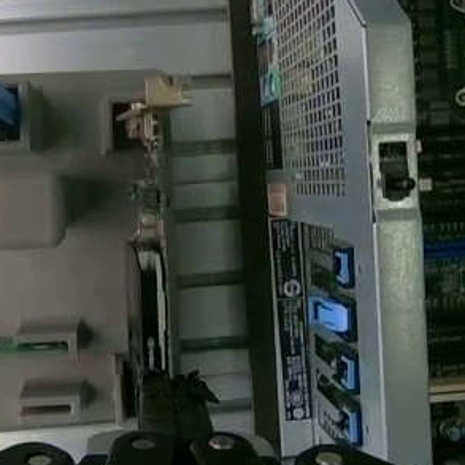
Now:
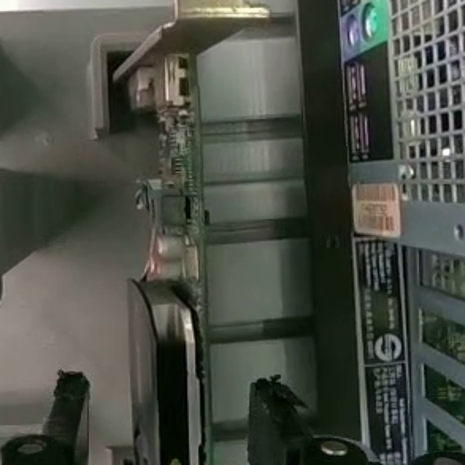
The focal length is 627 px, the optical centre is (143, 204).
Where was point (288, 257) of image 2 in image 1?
[231, 231]
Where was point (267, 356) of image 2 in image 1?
[216, 295]
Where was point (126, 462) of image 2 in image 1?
[124, 361]
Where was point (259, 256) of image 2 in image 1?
[211, 229]
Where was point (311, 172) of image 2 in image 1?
[242, 175]
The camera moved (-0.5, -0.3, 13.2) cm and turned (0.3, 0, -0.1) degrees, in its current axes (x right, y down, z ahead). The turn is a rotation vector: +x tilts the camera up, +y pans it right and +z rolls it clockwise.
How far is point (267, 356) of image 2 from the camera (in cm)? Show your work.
Match in image 1: (216, 295)
Lens distortion: small
Without the rotation = (216, 295) rotated by (-0.3, 0, 0.1) degrees = (216, 298)
Shift in y = 298 − 356 = -58 px
Pixels from centre = 298 − 204 = 94 px
Depth = (focal length × move down − pixels from centre × move ahead) / shift = (627 × (-0.3) − 94 × 13.2) / (-58) = (-188.1 − 1240.8) / (-58) = -1428.9 / (-58) = 24.6 cm
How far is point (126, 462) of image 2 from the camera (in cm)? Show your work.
Match in image 1: (124, 361)
Lens distortion: small
Without the rotation = (124, 361) rotated by (-0.3, 0, 0.1) degrees = (124, 364)
Shift in y = 364 − 462 = -98 px
Pixels from centre = 364 − 204 = 160 px
Depth = (focal length × move down − pixels from centre × move ahead) / shift = (627 × (-0.3) − 160 × 13.2) / (-98) = (-188.1 − 2112) / (-98) = -2300.1 / (-98) = 23.5 cm
